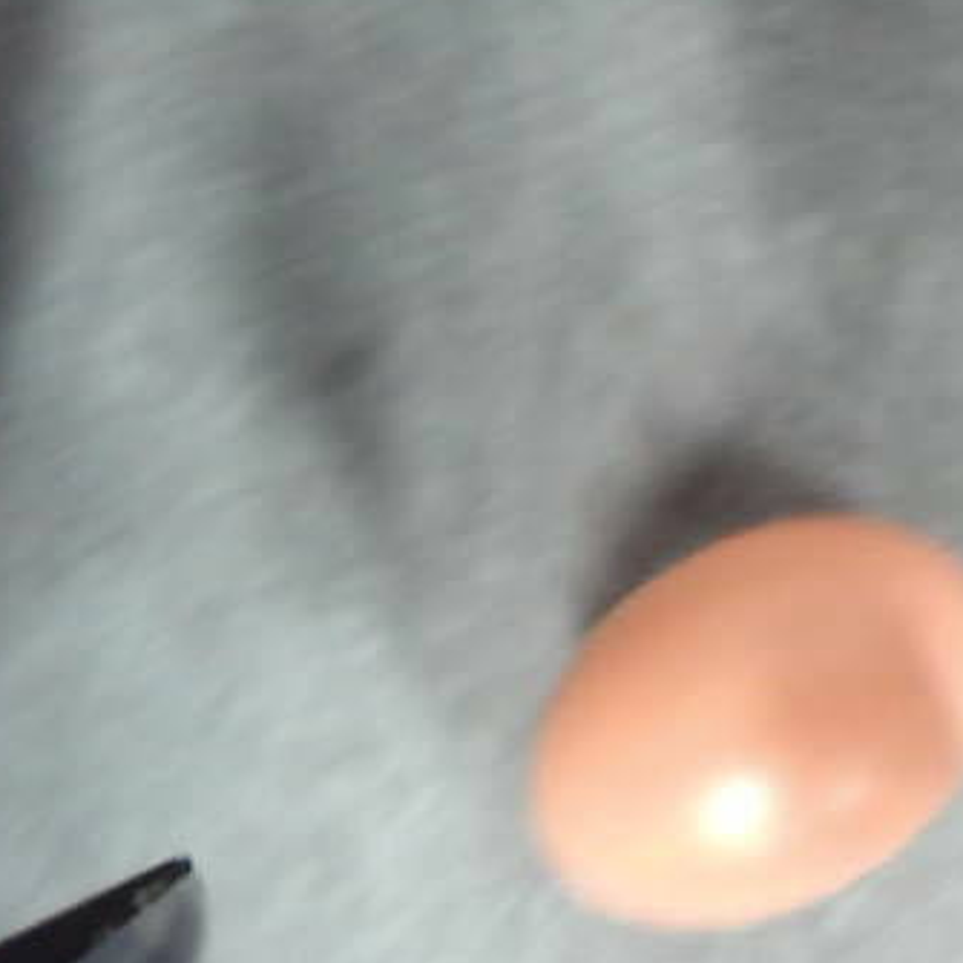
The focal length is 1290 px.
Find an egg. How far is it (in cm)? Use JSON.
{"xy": [777, 708], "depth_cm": 13.9}
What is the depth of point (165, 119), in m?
0.164
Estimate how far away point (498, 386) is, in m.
0.169
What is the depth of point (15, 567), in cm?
18.1
